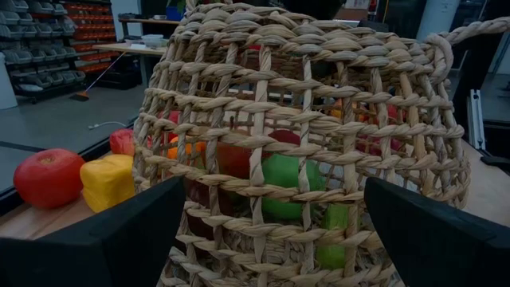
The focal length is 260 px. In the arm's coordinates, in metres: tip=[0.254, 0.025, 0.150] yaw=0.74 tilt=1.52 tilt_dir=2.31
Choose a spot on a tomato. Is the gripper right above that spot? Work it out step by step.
Tomato: at (49, 186)
Spot straight below the gripper: below the picture
Error right in the picture ≈ -0.264 m
Error up in the picture ≈ 0.180 m
Picture right, in the arm's axes = (cos(yaw), sin(yaw)) = (cos(0.74), sin(0.74)) = (0.738, 0.674)
Picture up, in the arm's axes = (-sin(yaw), cos(yaw)) = (-0.674, 0.738)
Move = error right * picture right + error up * picture up = -0.264 * (0.738, 0.674) + 0.180 * (-0.674, 0.738) = (-0.316, -0.045) m
New position = tip + move = (0.254, 0.025) + (-0.316, -0.045) = (-0.062, -0.020) m
Length of the move = sqrt((-0.316)^2 + (-0.045)^2) = 0.319 m
Lined up (within 0.02 m)? 0.319 >= 0.02, so no
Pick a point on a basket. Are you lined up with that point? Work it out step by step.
Basket: at (360, 76)
Spot straight below the gripper: below the picture
Error right in the picture ≈ 0.042 m
Error up in the picture ≈ 0.048 m
Picture right, in the arm's axes = (cos(yaw), sin(yaw)) = (cos(0.74), sin(0.74)) = (0.738, 0.674)
Picture up, in the arm's axes = (-sin(yaw), cos(yaw)) = (-0.674, 0.738)
Move = error right * picture right + error up * picture up = 0.042 * (0.738, 0.674) + 0.048 * (-0.674, 0.738) = (-0.001, 0.064) m
New position = tip + move = (0.254, 0.025) + (-0.001, 0.064) = (0.253, 0.089) m
Length of the move = sqrt((-0.001)^2 + 0.064^2) = 0.064 m
Lined up (within 0.02 m)? 0.064 >= 0.02, so no
